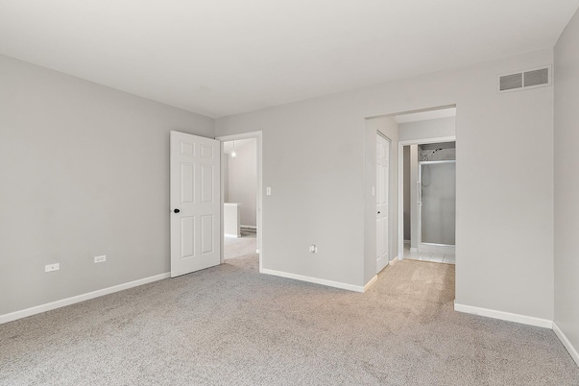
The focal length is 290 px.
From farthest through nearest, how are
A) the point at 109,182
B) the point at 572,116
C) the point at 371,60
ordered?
the point at 109,182
the point at 371,60
the point at 572,116

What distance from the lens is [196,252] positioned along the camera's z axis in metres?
4.46

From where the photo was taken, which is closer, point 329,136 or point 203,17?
point 203,17

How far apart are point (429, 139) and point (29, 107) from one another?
5175 mm

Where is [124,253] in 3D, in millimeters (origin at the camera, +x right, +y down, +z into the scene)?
(-2084, 774, 3675)

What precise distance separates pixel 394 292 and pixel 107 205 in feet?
11.8

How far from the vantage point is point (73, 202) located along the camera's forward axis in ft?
10.5

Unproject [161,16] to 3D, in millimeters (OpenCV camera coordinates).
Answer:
(-924, -1276, 2126)

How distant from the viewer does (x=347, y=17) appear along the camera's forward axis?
6.94 ft

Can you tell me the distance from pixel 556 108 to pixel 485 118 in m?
0.50

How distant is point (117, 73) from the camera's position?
10.2 ft

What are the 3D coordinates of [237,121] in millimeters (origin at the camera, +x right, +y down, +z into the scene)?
(-824, -1138, 4632)

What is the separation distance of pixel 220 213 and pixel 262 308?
2.25 m

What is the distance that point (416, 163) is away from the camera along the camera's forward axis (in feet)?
18.6

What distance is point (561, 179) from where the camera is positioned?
2.24 meters

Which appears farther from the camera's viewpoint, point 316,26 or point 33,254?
point 33,254

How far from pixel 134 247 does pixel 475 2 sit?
4.26 metres

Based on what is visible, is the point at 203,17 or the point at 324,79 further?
the point at 324,79

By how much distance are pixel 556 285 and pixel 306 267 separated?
2.55 metres

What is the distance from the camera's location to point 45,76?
3.00 metres

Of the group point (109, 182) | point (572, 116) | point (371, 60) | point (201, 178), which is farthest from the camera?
point (201, 178)

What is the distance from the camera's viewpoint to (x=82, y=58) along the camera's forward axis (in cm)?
278

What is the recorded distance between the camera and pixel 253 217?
32.2ft
